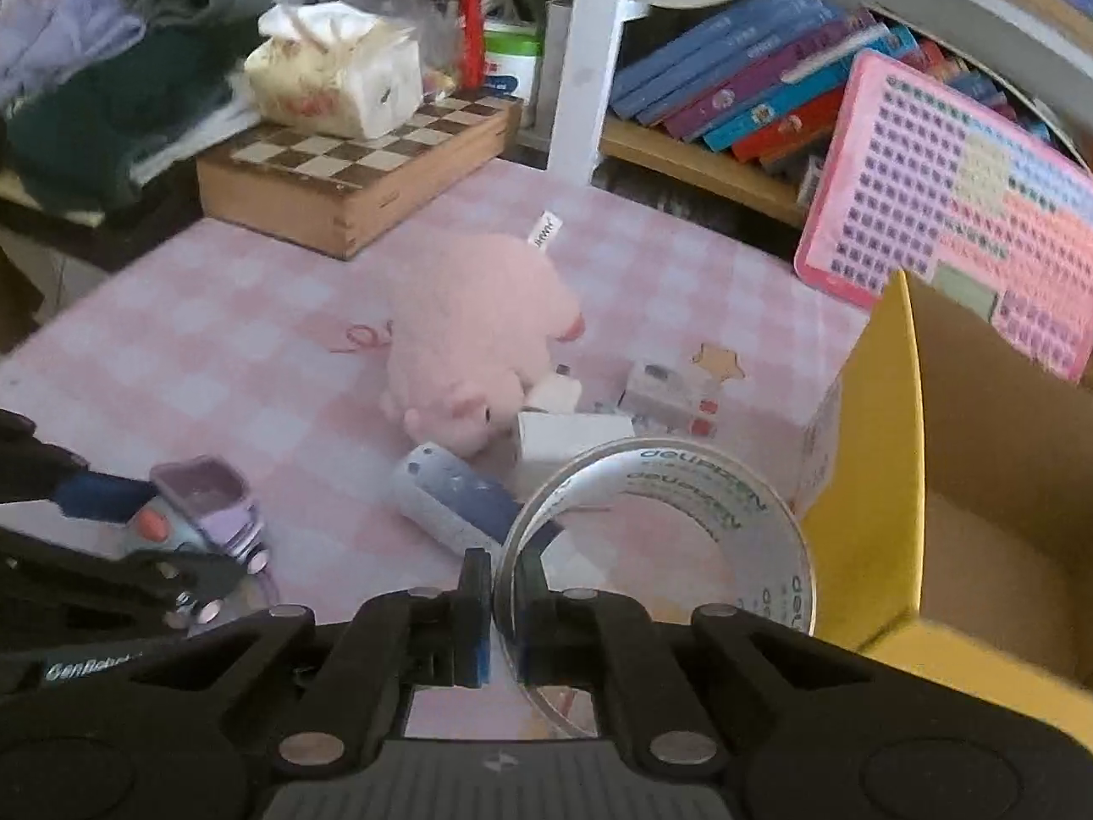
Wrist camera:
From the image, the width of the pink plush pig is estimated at 0.084 metres.
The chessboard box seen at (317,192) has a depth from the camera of 0.386 metres.
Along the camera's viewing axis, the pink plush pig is 0.271 metres out.
